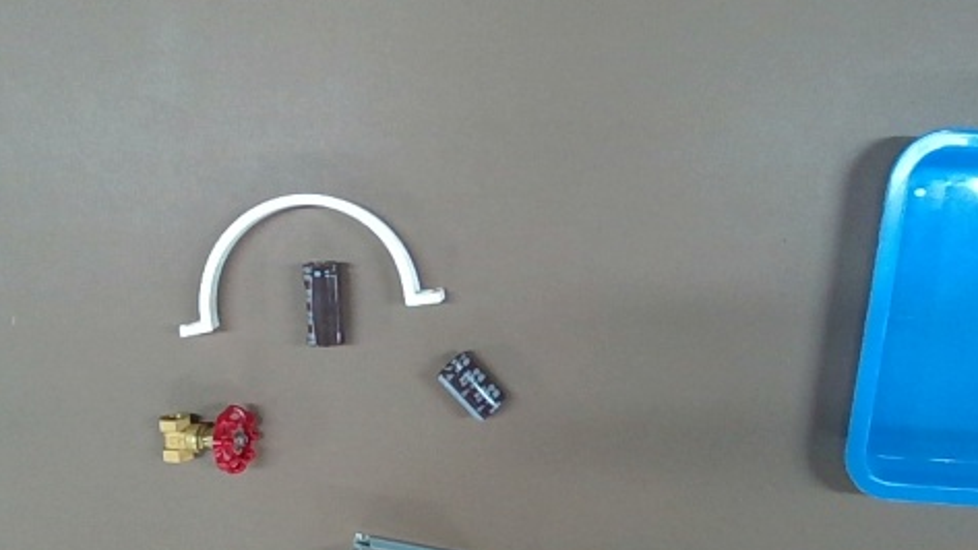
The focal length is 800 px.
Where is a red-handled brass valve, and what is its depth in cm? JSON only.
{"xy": [232, 437], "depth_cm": 60.0}
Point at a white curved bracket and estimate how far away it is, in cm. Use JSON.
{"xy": [209, 292], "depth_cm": 59.8}
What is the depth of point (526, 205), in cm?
59.2
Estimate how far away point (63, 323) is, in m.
0.632
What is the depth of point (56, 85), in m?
0.598
